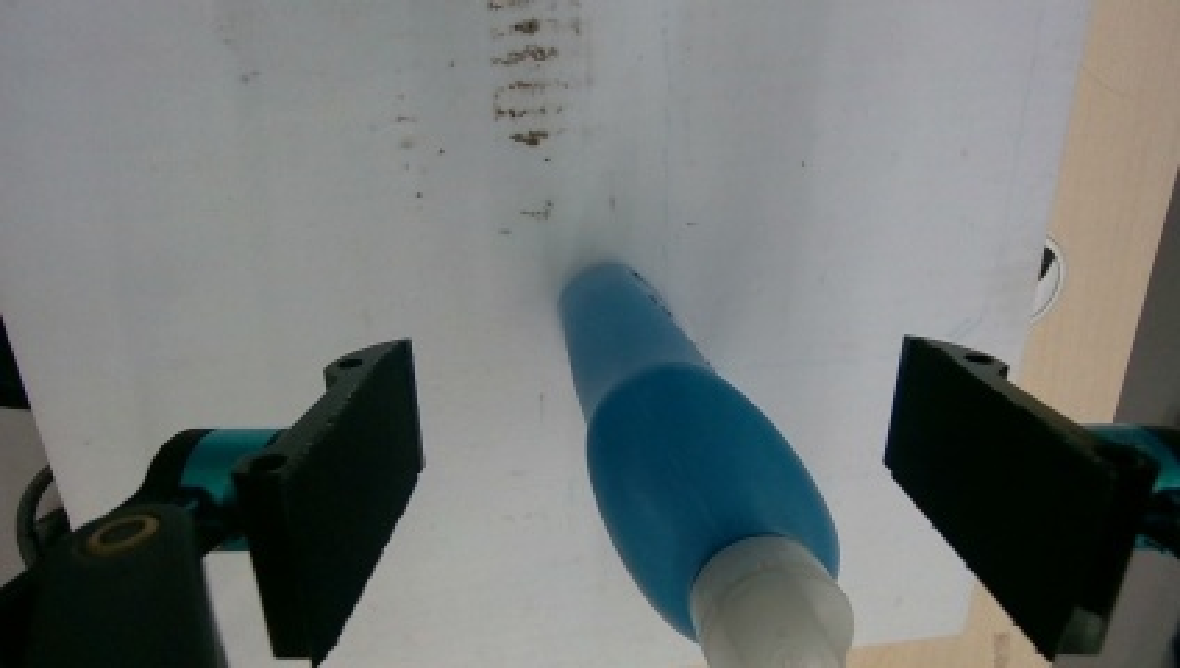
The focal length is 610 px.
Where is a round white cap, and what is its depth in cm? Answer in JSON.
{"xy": [772, 610], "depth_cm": 12.0}
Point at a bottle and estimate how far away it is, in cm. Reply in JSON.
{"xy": [705, 494], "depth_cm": 13.8}
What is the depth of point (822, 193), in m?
0.293
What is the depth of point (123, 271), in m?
0.267
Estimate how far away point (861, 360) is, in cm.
32.1
